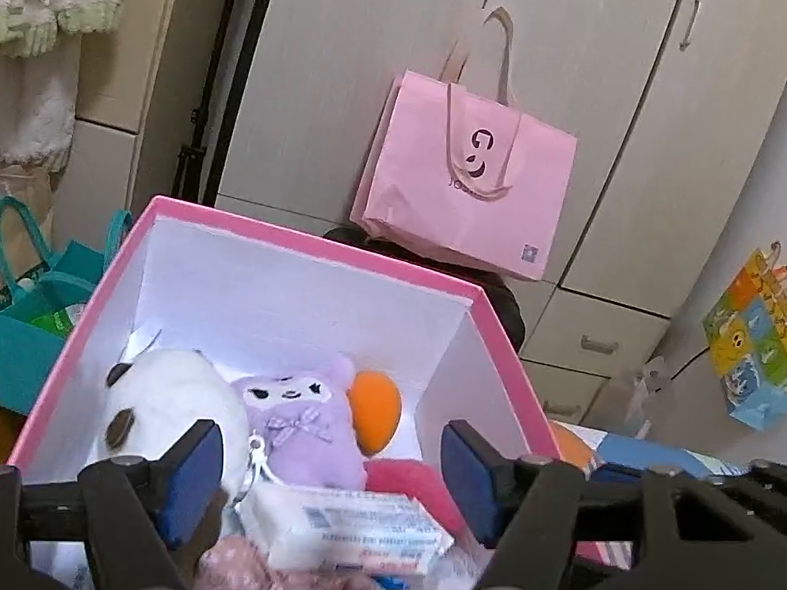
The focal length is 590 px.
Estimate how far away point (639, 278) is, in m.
1.125
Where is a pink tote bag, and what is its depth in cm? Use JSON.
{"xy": [467, 178], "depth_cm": 88.5}
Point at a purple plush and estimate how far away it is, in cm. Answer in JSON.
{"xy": [296, 420], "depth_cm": 30.0}
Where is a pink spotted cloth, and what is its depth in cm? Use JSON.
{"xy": [233, 566], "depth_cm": 18.8}
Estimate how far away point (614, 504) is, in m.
0.087
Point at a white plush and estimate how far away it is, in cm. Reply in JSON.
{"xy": [162, 400], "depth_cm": 24.1}
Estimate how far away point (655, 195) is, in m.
1.030
